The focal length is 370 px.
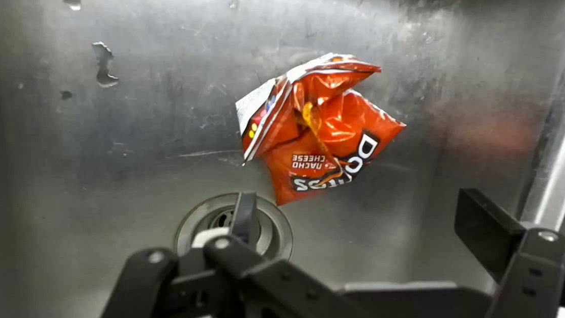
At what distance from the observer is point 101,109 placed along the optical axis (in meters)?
0.297

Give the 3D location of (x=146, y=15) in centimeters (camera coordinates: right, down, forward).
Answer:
(-10.3, -10.8, 28.3)

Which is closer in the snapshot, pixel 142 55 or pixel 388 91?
pixel 142 55

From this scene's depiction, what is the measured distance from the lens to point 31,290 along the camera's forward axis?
12.88 inches

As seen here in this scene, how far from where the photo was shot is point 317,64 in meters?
0.260

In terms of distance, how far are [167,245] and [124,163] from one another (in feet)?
0.288

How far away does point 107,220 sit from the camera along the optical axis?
329 mm

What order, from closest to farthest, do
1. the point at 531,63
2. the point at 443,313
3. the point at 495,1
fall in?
the point at 443,313, the point at 531,63, the point at 495,1

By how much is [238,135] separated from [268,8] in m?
0.106

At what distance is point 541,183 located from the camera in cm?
24.3

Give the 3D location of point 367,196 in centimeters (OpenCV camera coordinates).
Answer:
(8.4, 3.8, 36.6)

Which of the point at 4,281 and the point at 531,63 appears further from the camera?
the point at 4,281

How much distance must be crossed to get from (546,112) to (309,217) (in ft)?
0.694

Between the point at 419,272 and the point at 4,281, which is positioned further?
the point at 419,272

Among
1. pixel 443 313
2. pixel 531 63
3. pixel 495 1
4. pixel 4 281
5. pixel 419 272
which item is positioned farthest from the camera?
pixel 419 272

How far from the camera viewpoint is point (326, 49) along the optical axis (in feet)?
1.035

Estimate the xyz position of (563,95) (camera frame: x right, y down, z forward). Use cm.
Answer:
(17.4, -3.9, 22.9)

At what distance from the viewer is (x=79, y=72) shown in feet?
0.936

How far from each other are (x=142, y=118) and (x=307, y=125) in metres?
0.138

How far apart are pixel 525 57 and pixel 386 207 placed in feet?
0.588

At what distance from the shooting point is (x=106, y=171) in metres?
0.315

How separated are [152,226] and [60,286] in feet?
0.325

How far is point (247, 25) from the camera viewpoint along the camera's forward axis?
298 millimetres
